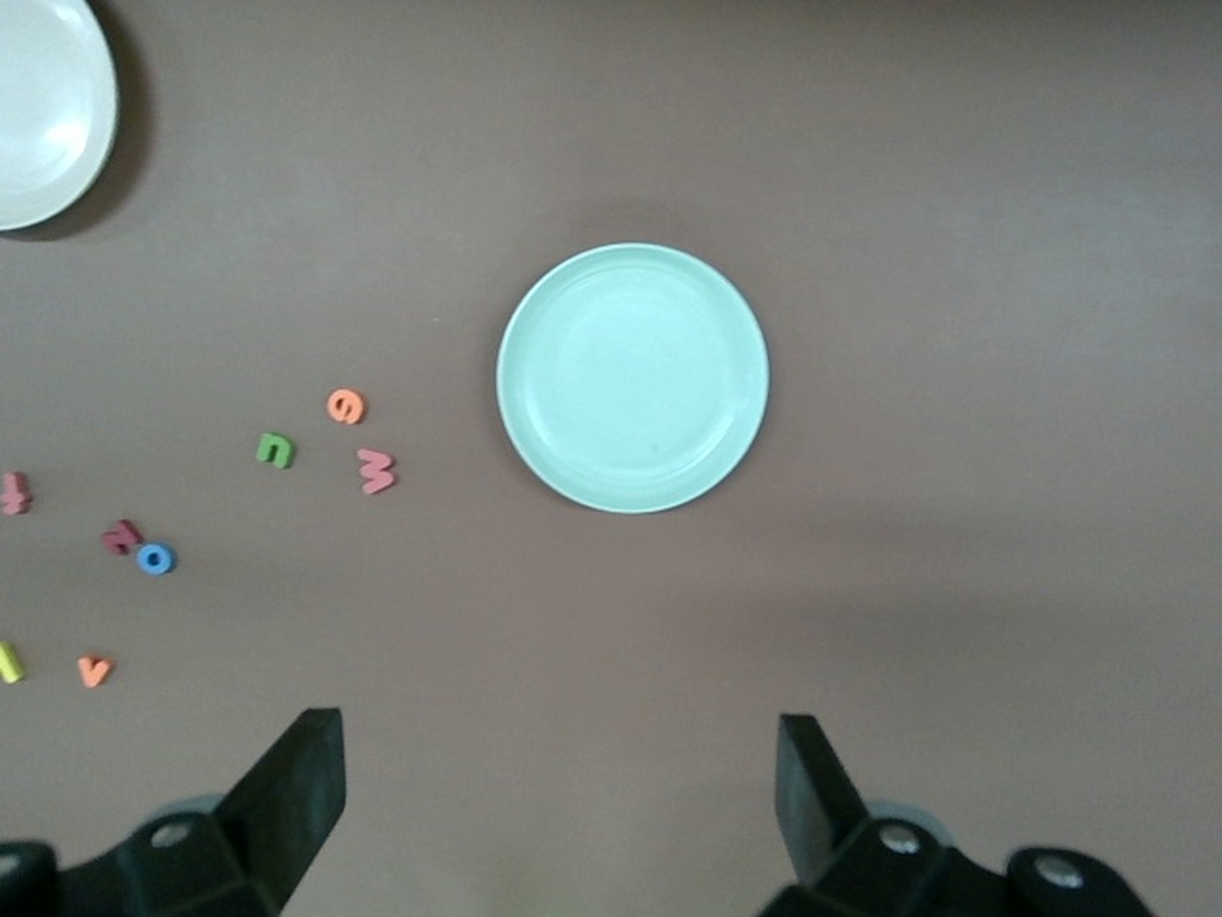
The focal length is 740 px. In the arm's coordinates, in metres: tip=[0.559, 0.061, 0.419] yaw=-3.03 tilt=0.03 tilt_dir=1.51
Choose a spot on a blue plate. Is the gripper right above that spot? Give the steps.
Blue plate: pixel (634, 354)
Spot straight below the gripper: (599, 463)
Error right in the picture ≈ 0.028 m
Error up in the picture ≈ 0.083 m
Picture right, in the arm's axes = (cos(yaw), sin(yaw)) = (cos(-3.03), sin(-3.03)) = (-0.994, -0.111)
Picture up, in the arm's axes = (-sin(yaw), cos(yaw)) = (0.111, -0.994)
Move = error right * picture right + error up * picture up = 0.028 * (-0.994, -0.111) + 0.083 * (0.111, -0.994) = (-0.019, -0.086) m
Target = tip + move = (0.559, 0.061) + (-0.019, -0.086) = (0.540, -0.025) m
Length of the move = sqrt((-0.019)^2 + (-0.086)^2) = 0.088 m
Lined up (within 0.02 m)? 0.088 >= 0.02, so no
